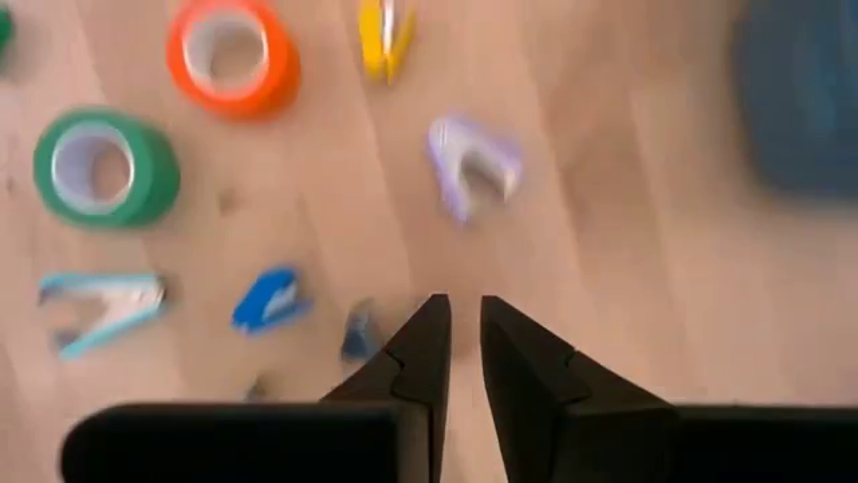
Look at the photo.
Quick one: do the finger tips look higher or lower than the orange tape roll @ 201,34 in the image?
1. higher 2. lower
2
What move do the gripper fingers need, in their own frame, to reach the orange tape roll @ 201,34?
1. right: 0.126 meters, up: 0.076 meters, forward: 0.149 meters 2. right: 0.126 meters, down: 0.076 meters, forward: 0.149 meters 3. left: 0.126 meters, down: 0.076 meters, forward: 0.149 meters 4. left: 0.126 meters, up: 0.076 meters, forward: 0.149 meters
4
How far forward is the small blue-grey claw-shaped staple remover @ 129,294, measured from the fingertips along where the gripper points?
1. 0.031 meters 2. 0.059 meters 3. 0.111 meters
3
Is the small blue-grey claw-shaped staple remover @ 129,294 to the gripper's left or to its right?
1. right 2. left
2
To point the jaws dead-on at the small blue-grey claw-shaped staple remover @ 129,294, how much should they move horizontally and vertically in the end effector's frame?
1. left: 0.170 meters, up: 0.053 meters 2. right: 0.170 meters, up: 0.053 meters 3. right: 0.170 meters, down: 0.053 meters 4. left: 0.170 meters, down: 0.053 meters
4
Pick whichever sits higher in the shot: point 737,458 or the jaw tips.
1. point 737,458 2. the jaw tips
2
